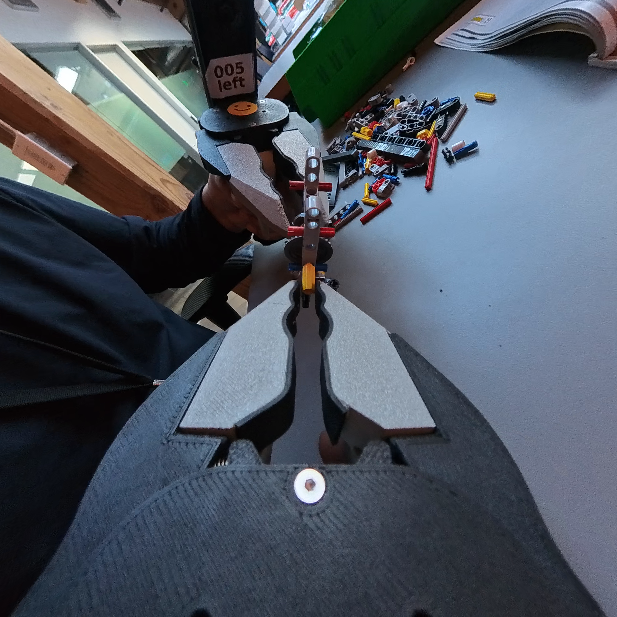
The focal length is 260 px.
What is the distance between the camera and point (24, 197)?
1.027 ft

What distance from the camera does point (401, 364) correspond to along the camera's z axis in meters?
0.08

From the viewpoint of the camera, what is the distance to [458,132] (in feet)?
0.72

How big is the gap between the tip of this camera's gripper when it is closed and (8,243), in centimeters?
32.6

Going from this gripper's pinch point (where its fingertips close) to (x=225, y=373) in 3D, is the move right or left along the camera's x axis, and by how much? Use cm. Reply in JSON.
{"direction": "left", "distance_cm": 2.5}

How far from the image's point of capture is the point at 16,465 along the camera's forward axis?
18.3 centimetres

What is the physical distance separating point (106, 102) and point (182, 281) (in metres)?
4.63

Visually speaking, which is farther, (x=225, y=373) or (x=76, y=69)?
(x=76, y=69)

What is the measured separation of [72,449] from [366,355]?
0.865 ft

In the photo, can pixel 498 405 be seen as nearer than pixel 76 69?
Yes

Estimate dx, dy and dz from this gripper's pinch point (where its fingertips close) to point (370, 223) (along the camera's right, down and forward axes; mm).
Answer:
(57, -64, 84)

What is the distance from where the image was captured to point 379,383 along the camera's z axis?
76 millimetres

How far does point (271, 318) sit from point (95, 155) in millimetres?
988

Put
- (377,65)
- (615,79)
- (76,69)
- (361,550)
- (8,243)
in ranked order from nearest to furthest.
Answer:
1. (361,550)
2. (615,79)
3. (8,243)
4. (377,65)
5. (76,69)

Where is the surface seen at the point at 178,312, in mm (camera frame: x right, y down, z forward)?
(-1318, 41, 2631)

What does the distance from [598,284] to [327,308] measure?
0.12 metres

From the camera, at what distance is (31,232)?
283 mm

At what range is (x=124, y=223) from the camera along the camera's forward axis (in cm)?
40.0

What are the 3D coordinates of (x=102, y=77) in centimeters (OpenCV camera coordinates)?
(-272.5, -305.2, 342.2)

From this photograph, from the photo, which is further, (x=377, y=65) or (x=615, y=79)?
(x=377, y=65)

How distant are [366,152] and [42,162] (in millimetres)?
911

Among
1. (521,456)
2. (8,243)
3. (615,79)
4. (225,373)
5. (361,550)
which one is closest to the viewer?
(361,550)

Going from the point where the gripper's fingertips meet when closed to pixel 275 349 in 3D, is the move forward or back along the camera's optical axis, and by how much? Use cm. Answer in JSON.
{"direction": "back", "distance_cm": 6.5}

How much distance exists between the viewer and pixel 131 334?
29.2 cm

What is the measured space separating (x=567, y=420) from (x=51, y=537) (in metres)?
0.32

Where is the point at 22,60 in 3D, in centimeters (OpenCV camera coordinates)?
(-77.4, -67.2, 70.1)

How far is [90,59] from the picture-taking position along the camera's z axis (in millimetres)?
3221
